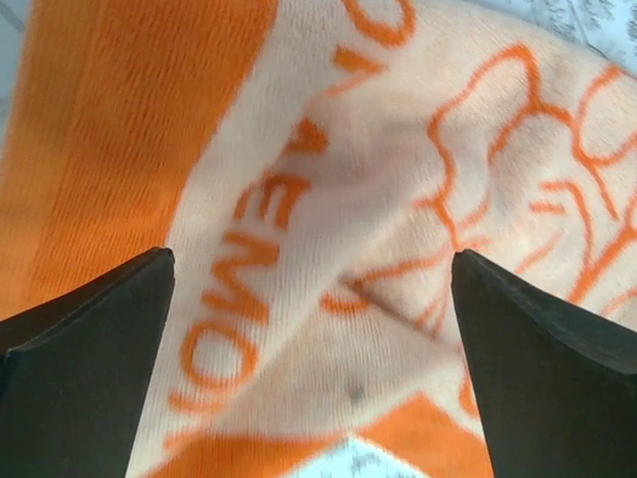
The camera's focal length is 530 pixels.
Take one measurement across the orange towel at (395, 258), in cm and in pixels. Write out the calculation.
Physical size ≈ 16.6 cm
Edges: (338, 438), (477, 7)
Size in the image = √((477 − 338)² + (438 − 7)²) = 453 px
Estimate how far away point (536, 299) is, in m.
0.104
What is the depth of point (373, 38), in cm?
16.2
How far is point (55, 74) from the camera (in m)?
0.137
